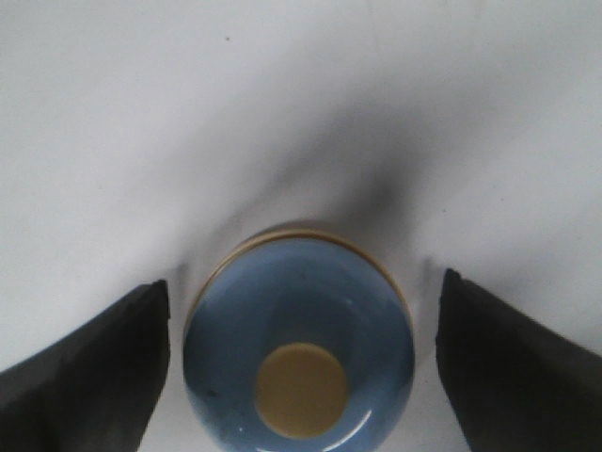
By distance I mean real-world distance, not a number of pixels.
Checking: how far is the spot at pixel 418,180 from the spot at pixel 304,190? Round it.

I get 3 centimetres.

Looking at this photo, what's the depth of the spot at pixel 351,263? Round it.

11 centimetres or so.

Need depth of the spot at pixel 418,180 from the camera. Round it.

Roughly 14 centimetres.

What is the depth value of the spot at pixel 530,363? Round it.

8 centimetres.

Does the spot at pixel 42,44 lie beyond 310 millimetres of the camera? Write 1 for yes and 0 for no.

0

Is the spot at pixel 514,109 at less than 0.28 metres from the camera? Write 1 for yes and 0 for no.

1

